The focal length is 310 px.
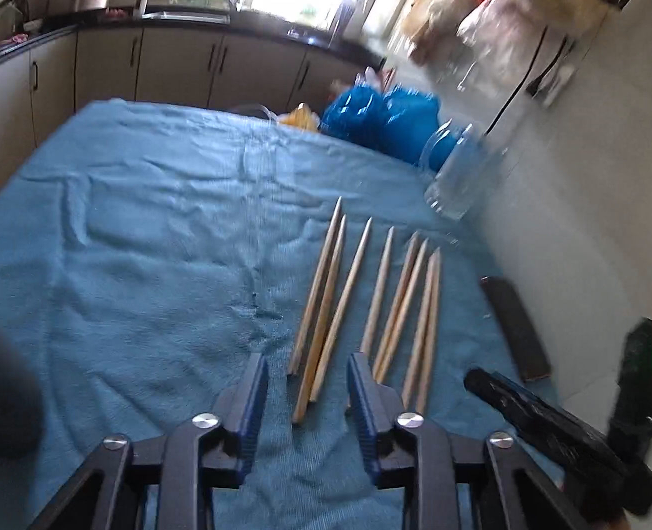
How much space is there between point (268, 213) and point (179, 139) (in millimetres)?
178

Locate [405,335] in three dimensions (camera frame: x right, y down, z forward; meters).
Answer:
(0.075, 0.066, 0.277)

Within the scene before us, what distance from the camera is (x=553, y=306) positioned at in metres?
0.447

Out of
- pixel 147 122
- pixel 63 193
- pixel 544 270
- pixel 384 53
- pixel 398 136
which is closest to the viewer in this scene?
pixel 63 193

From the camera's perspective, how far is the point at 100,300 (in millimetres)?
180

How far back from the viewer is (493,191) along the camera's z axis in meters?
0.619

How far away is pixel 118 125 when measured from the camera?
327 millimetres

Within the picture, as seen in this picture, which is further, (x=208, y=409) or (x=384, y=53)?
(x=384, y=53)

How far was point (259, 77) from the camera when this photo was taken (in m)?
1.157

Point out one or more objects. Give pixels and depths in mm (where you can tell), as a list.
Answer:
- glass mug (466, 173)
- blue towel (136, 248): 223 mm

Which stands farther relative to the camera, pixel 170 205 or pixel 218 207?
pixel 218 207

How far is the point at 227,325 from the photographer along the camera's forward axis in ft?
0.704

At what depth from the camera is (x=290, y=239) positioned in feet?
0.991

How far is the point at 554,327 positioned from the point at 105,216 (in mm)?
672

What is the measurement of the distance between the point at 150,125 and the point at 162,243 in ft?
0.789

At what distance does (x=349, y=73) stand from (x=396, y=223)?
3.766 feet

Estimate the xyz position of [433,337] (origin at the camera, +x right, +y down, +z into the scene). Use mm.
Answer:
(106, 70, 281)

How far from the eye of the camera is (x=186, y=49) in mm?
980
